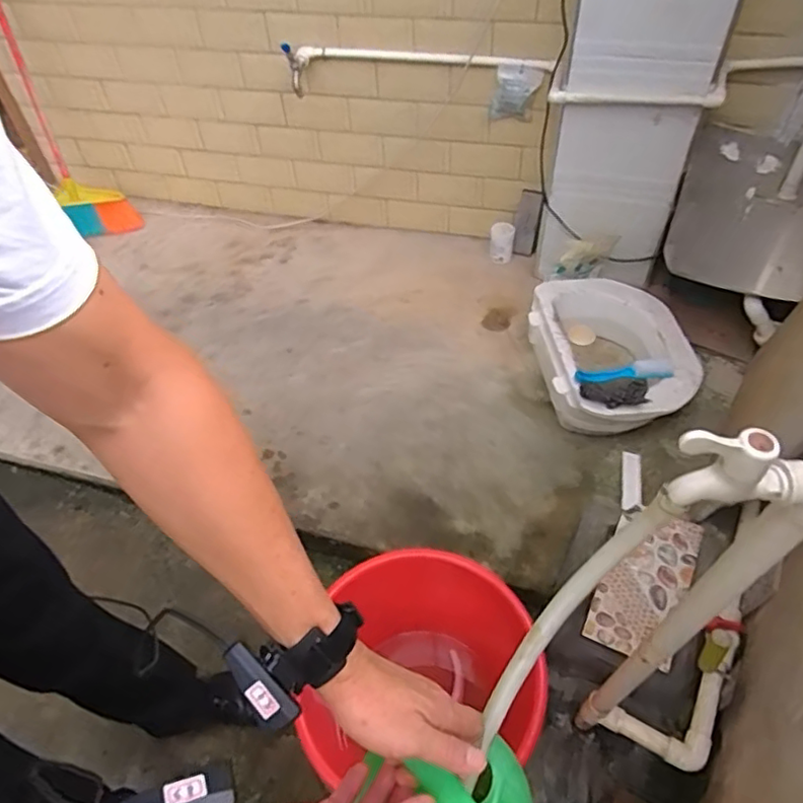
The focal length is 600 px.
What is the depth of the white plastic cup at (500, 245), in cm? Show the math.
Opposite edges: (504, 222), (498, 262)
Actual span ≈ 12.2 cm
Span in pixels = √((504 - 498)² + (262 - 222)²) = 40 px
Depth = focal length × actual span / span in pixels = 600 × 12.2 / 40 = 183.0 cm
